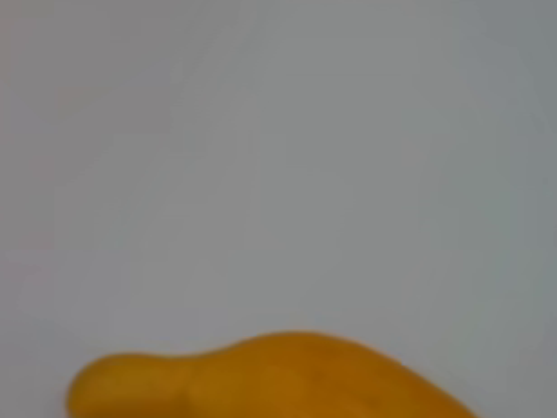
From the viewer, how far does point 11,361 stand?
295mm

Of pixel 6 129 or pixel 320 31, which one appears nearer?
pixel 6 129

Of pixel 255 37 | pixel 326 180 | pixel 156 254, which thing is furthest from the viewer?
pixel 255 37

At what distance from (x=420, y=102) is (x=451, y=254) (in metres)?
0.075

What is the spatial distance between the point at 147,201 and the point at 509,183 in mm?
125

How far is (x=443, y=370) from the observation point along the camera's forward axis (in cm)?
31.4

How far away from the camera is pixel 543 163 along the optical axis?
387mm

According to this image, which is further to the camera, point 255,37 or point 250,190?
point 255,37

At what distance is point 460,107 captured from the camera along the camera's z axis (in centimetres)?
40.2

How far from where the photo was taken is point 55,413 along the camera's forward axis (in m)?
0.286

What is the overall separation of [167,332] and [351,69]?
0.144 m

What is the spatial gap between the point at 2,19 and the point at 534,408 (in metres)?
0.229

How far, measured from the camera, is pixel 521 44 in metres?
0.435

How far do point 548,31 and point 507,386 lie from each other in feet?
0.603

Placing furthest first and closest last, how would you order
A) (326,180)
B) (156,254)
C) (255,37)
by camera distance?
(255,37) > (326,180) > (156,254)

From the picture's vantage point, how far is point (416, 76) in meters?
0.411

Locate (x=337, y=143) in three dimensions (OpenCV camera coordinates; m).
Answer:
(0.020, -0.023, 0.377)

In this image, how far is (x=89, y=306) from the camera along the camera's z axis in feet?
1.020

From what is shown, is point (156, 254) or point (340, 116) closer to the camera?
point (156, 254)

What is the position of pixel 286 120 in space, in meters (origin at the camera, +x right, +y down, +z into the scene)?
(0.003, -0.031, 0.382)

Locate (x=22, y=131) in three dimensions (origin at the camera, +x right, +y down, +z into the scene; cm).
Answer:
(-8.3, -2.5, 35.6)

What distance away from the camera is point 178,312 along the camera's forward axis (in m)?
0.314

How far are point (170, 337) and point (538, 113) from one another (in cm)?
17.7
